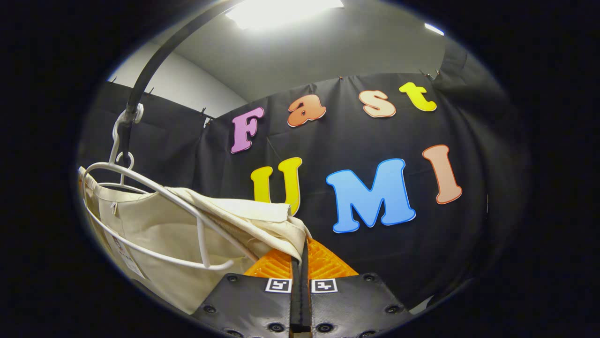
In camera coordinates, the point at x=225, y=126 has a depth of 97.3 centimeters.
Measured from the camera, the point at x=318, y=263 is 9.0 centimeters away.
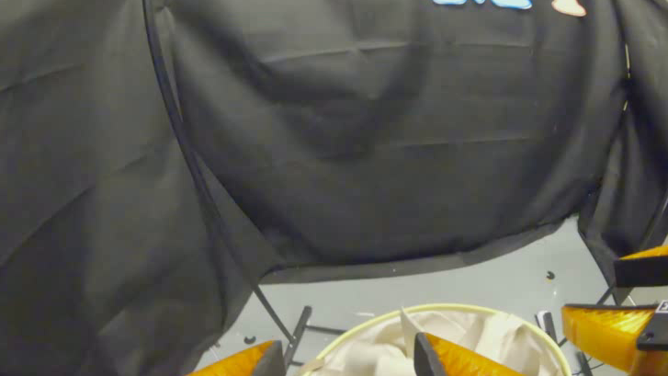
In camera coordinates, the point at x=232, y=260 has a depth of 109.4 centimeters.
Measured from the camera, the point at x=157, y=290 is 80.0 centimeters away.
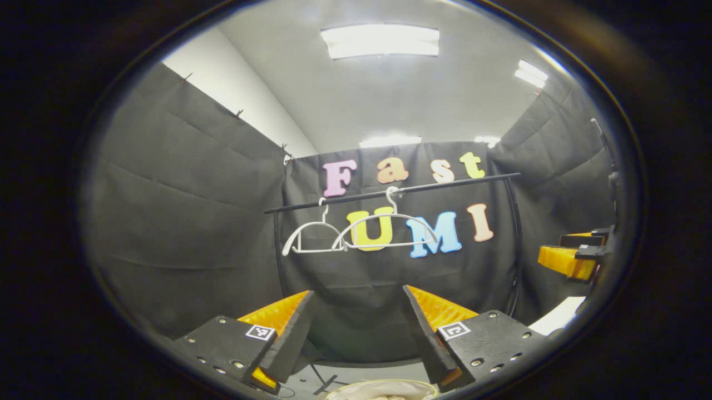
In camera coordinates, the point at x=398, y=305 has a depth of 94.2 centimeters.
Measured from the camera, the point at x=448, y=274 is 97.9 centimeters away.
